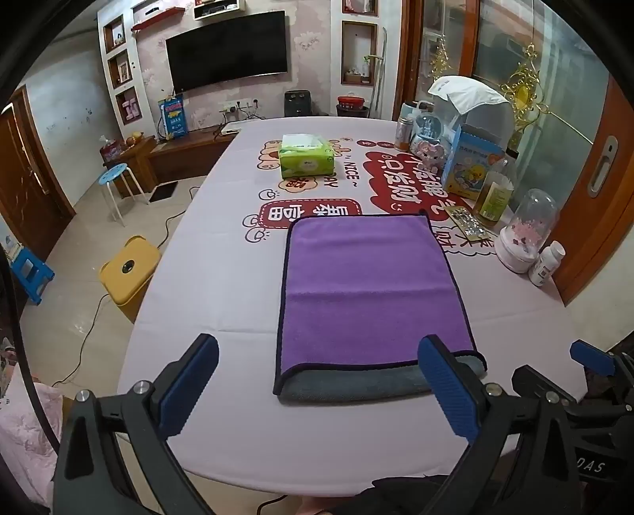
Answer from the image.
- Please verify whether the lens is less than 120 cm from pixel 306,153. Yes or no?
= Yes
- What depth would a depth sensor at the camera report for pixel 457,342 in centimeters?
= 31.2
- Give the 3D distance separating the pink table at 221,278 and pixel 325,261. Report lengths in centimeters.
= 18.2
